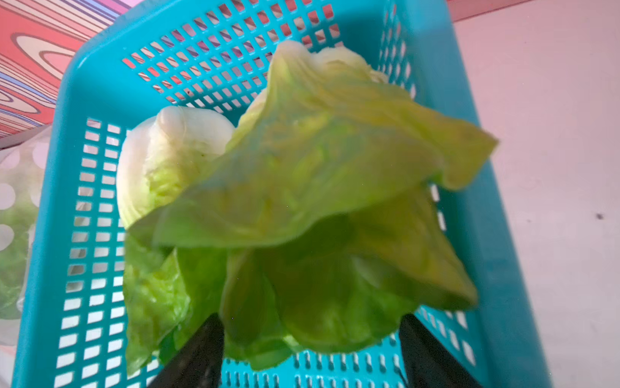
In this image, which is closer: the spot at column 391, row 309 or the spot at column 141, row 160? spot at column 391, row 309
Tell me which of the spot at column 526, row 213 and the spot at column 445, row 103 sits nearer to the lens. spot at column 445, row 103
closer to camera: the spot at column 509, row 27 or the spot at column 556, row 247? spot at column 556, row 247
Can you tell how far the spot at column 81, row 256 is from the camera in millimetres? Digits only. 191
